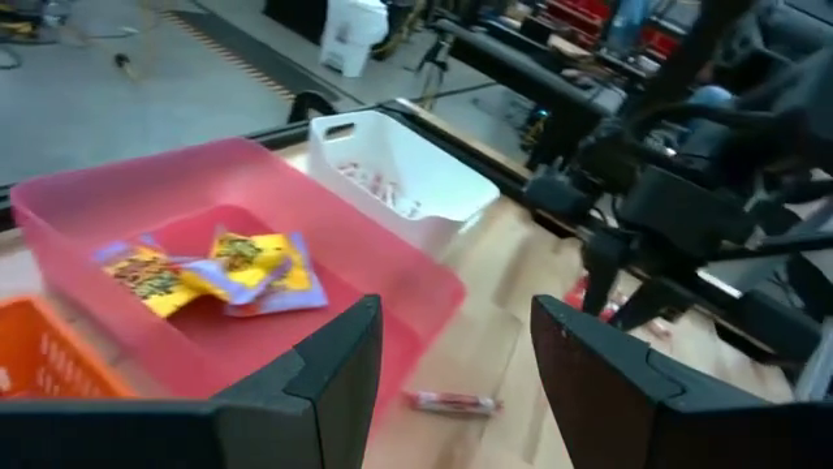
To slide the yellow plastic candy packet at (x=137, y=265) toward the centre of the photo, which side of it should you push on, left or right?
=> left
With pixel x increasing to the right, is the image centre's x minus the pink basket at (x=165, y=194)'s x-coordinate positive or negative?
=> positive
